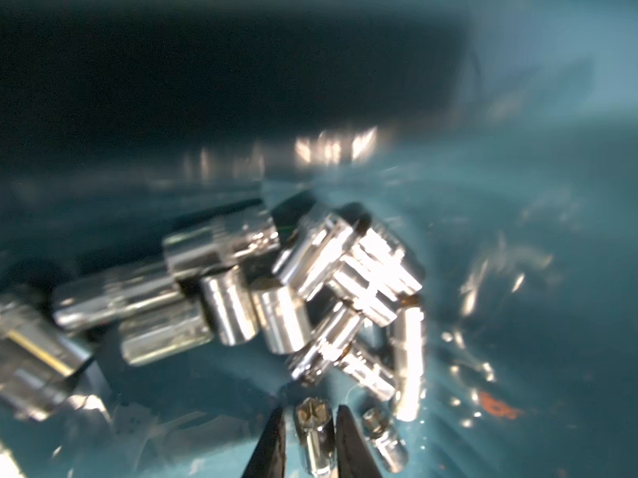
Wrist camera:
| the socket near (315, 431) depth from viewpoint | 3 inches |
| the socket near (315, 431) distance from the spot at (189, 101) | 4 inches |
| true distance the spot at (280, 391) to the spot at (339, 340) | 1 inch |
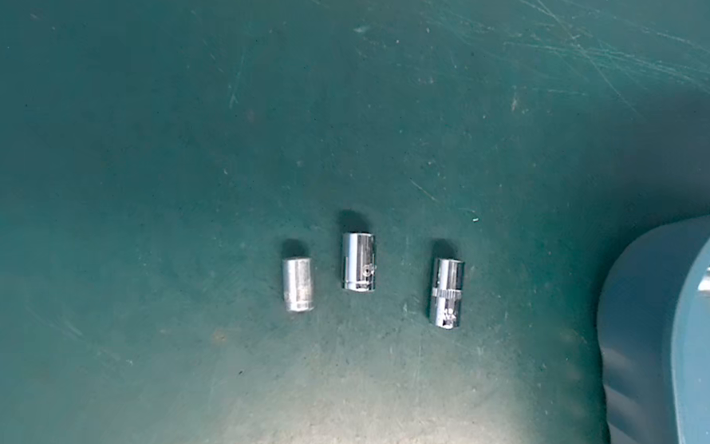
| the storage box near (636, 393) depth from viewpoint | 7 inches |
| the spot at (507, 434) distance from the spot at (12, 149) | 8 inches |
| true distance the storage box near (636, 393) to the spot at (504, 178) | 4 inches |
